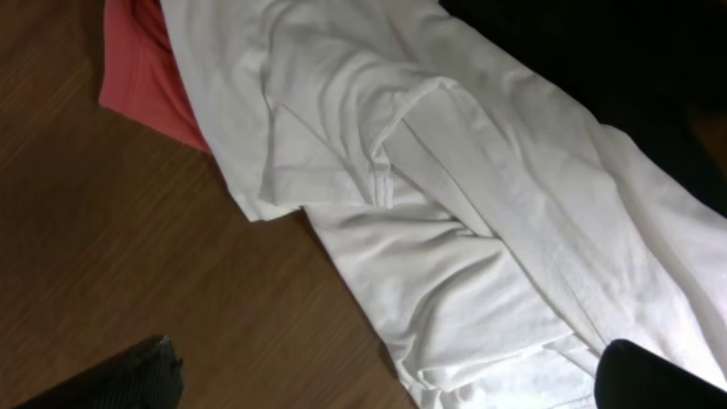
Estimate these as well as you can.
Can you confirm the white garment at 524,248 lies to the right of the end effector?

Yes

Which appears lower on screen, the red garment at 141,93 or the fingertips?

The fingertips

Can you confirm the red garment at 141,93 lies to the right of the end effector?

No

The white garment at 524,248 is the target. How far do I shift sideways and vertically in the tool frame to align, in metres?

0.084 metres right / 0.074 metres down

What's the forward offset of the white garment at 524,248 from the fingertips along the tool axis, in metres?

0.169 metres

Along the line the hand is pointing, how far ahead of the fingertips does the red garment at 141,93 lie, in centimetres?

21.7 centimetres

